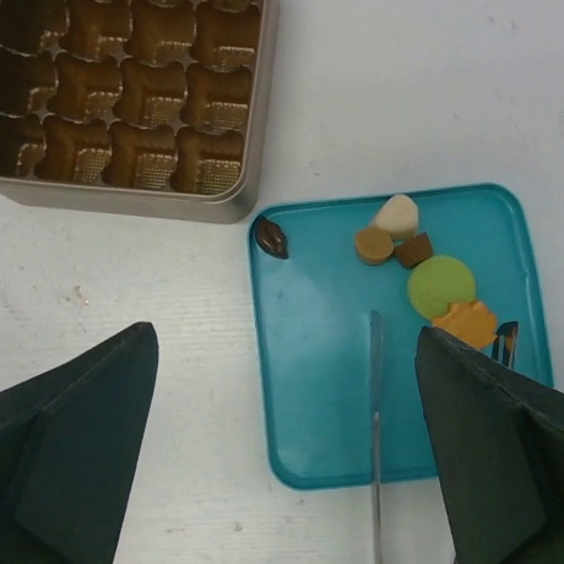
**Does a rightward nudge carry the green cookie away from the centre or toward the centre of the image?**
away from the centre

**If I push the green cookie from its left side, will it move away from the centre or toward the centre of the photo?**
away from the centre

